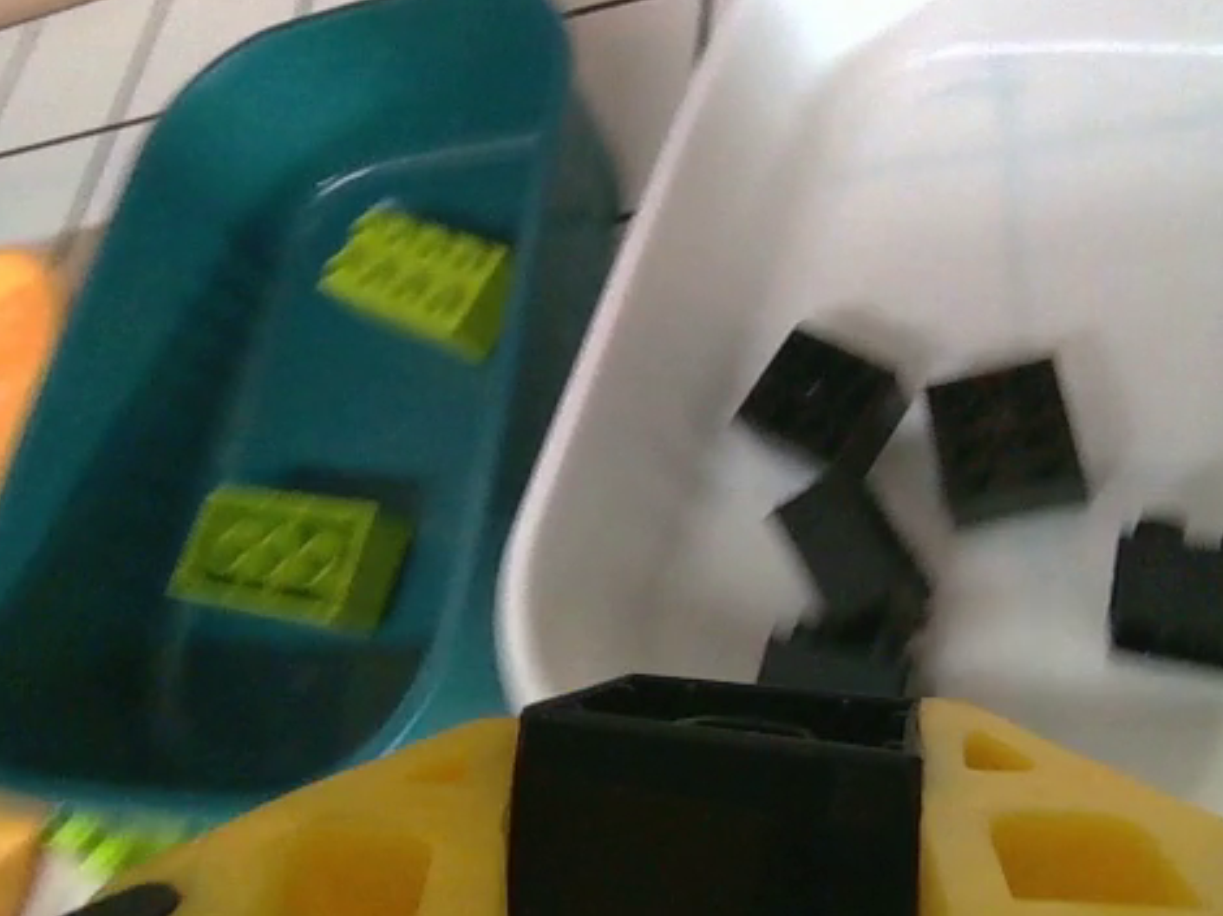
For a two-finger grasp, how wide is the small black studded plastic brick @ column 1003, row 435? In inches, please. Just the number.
1.2
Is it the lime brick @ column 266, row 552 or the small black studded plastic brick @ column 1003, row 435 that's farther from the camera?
lime brick
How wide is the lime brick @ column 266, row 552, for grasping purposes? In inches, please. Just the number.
1.4
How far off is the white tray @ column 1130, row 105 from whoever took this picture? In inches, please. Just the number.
11.0
